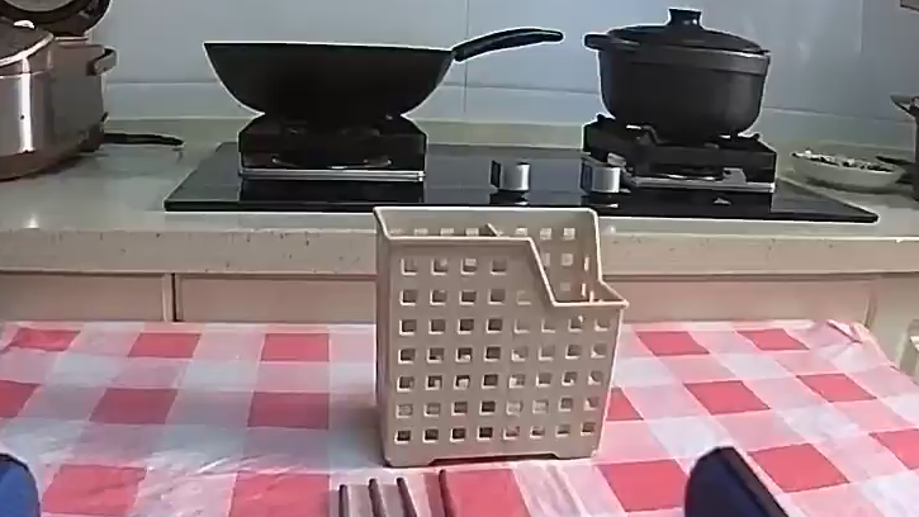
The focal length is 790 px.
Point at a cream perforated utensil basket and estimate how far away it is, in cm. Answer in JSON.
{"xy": [497, 318], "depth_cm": 45.5}
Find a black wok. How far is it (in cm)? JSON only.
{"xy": [328, 84], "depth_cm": 85.9}
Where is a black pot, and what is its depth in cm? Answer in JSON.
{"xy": [681, 79], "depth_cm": 88.4}
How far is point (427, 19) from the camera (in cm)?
122.3
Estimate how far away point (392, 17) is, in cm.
121.8
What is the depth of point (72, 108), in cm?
96.7
